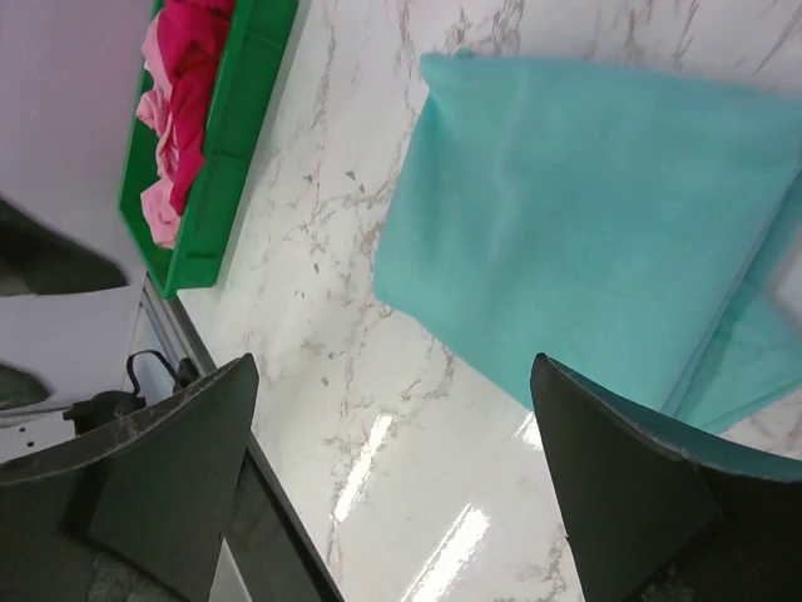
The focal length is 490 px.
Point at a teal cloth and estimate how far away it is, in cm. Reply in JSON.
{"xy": [583, 207], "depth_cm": 23.5}
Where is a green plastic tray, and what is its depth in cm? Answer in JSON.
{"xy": [263, 21], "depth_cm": 46.3}
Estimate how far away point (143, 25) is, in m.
0.613
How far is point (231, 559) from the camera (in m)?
0.576
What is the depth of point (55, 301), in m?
0.743
